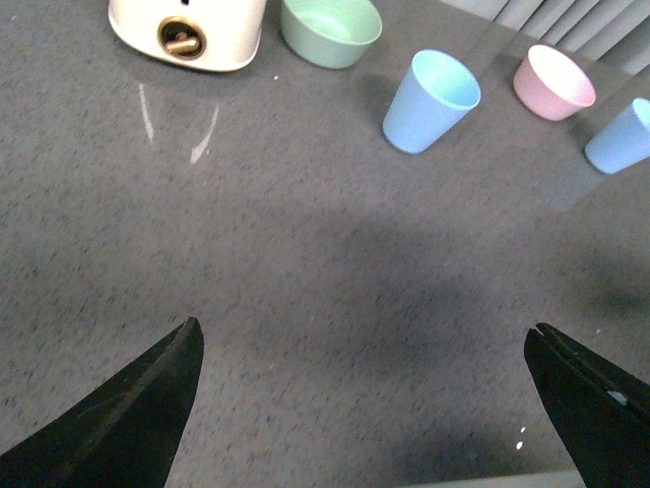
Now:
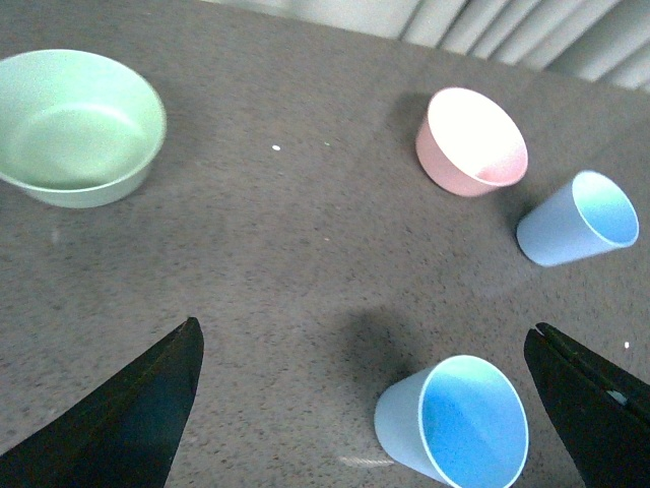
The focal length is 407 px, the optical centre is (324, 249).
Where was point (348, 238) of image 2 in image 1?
[476, 123]
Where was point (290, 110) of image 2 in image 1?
[429, 47]
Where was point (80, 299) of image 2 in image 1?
[328, 113]
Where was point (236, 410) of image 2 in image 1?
[422, 191]
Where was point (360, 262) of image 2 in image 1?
[484, 138]
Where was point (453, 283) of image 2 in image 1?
[544, 165]
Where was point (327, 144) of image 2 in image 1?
hidden
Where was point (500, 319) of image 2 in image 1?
[576, 194]
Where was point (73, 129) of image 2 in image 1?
[312, 24]
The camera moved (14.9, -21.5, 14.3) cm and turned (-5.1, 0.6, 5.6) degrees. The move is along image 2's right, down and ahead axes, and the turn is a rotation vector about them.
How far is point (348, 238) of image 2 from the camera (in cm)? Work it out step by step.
Match in image 1: (476, 123)
Lens distortion: small
Corrected for the turn = (476, 123) rotated by (5.1, -0.6, -5.6) degrees = (461, 68)
Disparity in y = 68 - 238 = -170 px
Pixels from centre = 68 - 249 = -181 px
Depth = (focal length * move down - pixels from centre * move ahead) / disparity = (407 * (-21.5) - (-181) * 14.3) / (-170) = (-8750.5 - (-2588.3)) / (-170) = -6162.2 / (-170) = 36.2 cm
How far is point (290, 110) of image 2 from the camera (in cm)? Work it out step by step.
Match in image 1: (429, 47)
Lens distortion: small
Corrected for the turn = (429, 47) rotated by (5.1, -0.6, -5.6) degrees = (407, -10)
Disparity in y = -10 - 110 = -120 px
Pixels from centre = -10 - 249 = -259 px
Depth = (focal length * move down - pixels from centre * move ahead) / disparity = (407 * (-21.5) - (-259) * 14.3) / (-120) = (-8750.5 - (-3703.7)) / (-120) = -5046.8 / (-120) = 42.1 cm
